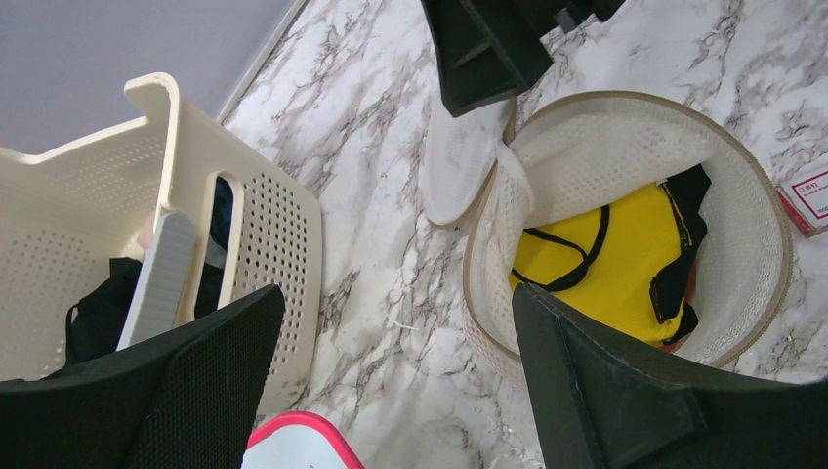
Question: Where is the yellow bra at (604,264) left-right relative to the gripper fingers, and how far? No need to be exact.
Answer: The lateral move that lines the hand up with the yellow bra at (604,264) is 0.12 meters to the right.

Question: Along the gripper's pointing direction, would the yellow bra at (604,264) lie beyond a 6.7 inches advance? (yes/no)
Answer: no

